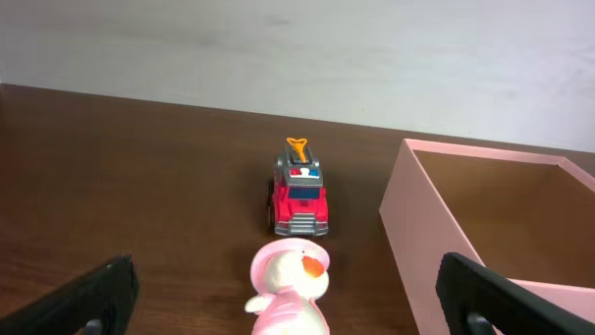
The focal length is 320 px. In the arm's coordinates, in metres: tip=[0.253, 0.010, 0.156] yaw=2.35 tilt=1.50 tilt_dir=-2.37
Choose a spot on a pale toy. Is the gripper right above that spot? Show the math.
Pale toy: at (292, 260)
Spot straight below the gripper: below the image
Error right in the image ≈ 0.018 m
Error up in the image ≈ 0.112 m
Image right, in the arm's axes = (cos(yaw), sin(yaw)) = (cos(2.35), sin(2.35)) = (-0.703, 0.711)
Image up, in the arm's axes = (-sin(yaw), cos(yaw)) = (-0.711, -0.703)
Move = error right · image right + error up · image up = 0.018 · (-0.703, 0.711) + 0.112 · (-0.711, -0.703) = (-0.092, -0.066) m
Goal = tip + move = (0.253, 0.010) + (-0.092, -0.066) = (0.161, -0.056) m
Distance to move = √((-0.092)² + (-0.066)²) = 0.113 m
Lined up (within 0.02 m)? 0.113 ≥ 0.02, so no
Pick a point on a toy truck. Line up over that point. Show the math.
Toy truck: at (296, 191)
Spot straight below the gripper: below the image
Error right in the image ≈ 0.021 m
Error up in the image ≈ 0.189 m
Image right, in the arm's axes = (cos(yaw), sin(yaw)) = (cos(2.35), sin(2.35)) = (-0.703, 0.711)
Image up, in the arm's axes = (-sin(yaw), cos(yaw)) = (-0.711, -0.703)
Move = error right · image right + error up · image up = 0.021 · (-0.703, 0.711) + 0.189 · (-0.711, -0.703) = (-0.149, -0.118) m
Goal = tip + move = (0.253, 0.010) + (-0.149, -0.118) = (0.104, -0.108) m
Distance to move = √((-0.149)² + (-0.118)²) = 0.190 m
Lined up before moving (within 0.02 m)? 0.190 ≥ 0.02, so no
